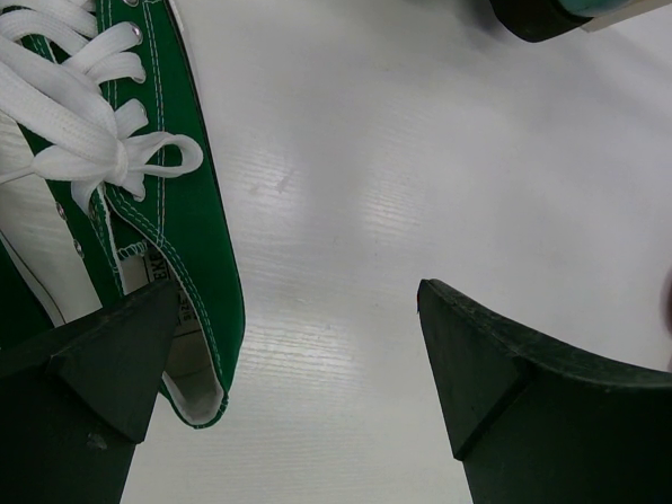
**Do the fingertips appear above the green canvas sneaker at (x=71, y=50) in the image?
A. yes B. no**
B.

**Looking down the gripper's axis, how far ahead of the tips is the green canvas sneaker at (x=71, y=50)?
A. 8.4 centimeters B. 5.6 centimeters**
A.

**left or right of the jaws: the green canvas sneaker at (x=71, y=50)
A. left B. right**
A.

